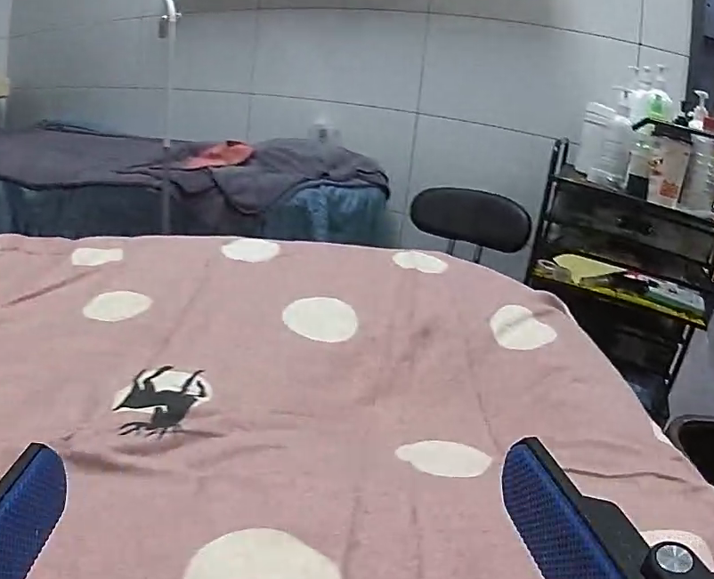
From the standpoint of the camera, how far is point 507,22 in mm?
1326

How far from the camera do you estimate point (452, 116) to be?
147.1 cm

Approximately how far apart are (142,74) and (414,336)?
1.929 m

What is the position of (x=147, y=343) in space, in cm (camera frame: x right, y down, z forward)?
(-17.4, 4.6, 43.1)

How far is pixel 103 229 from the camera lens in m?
1.153

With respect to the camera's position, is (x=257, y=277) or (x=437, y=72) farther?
(x=437, y=72)

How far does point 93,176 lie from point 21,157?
1.605 feet

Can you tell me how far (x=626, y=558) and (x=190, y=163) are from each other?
1138 mm

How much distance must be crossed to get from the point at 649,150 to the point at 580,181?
147mm

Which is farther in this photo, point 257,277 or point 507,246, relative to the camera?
point 507,246

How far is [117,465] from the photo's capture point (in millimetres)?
269

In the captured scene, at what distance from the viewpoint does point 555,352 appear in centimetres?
46.8

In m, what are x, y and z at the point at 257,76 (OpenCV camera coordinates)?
(-0.319, -0.719, 1.719)

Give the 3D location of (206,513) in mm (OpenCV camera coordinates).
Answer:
(-72, 111, 247)

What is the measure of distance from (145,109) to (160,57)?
22.4 centimetres

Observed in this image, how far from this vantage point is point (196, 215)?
100.7 centimetres

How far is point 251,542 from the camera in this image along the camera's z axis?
0.762ft

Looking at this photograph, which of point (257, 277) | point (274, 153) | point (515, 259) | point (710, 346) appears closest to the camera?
point (257, 277)

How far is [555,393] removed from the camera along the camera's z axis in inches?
16.44

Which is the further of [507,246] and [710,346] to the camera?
[710,346]

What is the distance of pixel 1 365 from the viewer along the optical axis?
36.8cm

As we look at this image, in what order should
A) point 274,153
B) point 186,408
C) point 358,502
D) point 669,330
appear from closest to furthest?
1. point 358,502
2. point 186,408
3. point 669,330
4. point 274,153

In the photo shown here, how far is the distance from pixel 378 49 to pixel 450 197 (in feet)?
1.739
